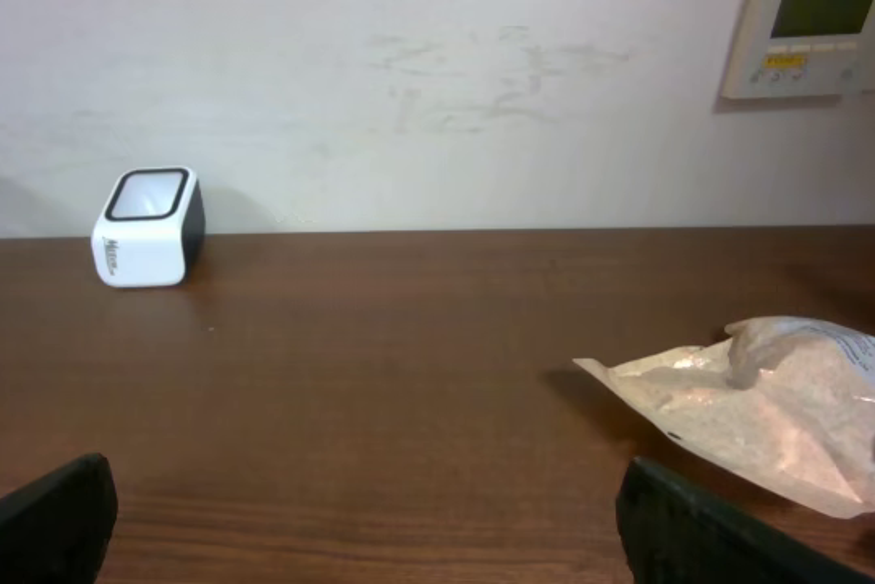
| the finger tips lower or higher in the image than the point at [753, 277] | lower |
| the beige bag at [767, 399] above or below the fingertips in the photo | above |
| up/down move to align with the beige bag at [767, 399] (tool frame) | down by 11.0 cm |
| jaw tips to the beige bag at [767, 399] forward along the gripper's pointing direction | 17.5 cm |
